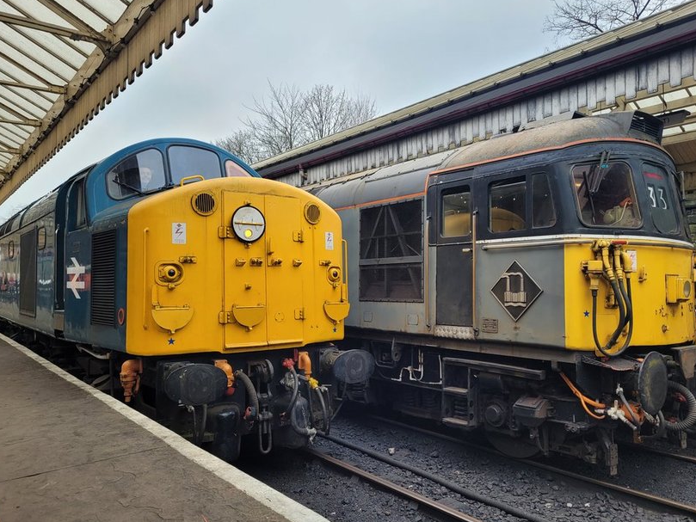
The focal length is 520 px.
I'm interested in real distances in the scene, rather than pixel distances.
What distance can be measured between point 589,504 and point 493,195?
324 centimetres

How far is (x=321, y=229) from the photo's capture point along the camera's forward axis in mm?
5679

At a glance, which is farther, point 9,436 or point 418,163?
point 418,163

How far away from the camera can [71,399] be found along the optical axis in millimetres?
5491

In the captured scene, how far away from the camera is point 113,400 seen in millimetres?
5329

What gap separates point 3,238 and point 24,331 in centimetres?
206

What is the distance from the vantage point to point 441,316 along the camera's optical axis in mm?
6283

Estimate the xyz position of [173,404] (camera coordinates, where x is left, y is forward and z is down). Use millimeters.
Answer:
(1626, 4873, 1339)

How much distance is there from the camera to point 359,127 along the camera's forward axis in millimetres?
12647

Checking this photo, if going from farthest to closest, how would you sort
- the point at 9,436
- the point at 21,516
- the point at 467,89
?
the point at 467,89 > the point at 9,436 > the point at 21,516

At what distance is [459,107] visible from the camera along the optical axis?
30.2 ft

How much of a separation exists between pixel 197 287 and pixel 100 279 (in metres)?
1.24

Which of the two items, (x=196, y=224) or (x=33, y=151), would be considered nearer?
(x=196, y=224)

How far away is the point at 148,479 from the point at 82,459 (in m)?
0.72

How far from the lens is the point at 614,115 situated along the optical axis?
18.3ft

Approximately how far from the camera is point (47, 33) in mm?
7257

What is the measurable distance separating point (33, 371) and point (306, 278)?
14.9 feet

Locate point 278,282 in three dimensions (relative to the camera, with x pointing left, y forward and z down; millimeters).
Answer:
(696, 5239, 215)

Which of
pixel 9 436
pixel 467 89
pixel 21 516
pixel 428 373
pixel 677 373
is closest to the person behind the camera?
pixel 21 516

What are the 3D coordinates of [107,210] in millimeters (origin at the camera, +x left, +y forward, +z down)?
(2532, 5552, -535)

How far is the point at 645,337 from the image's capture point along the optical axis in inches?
204

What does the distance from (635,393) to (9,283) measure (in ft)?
34.8

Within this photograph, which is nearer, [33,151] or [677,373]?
[677,373]
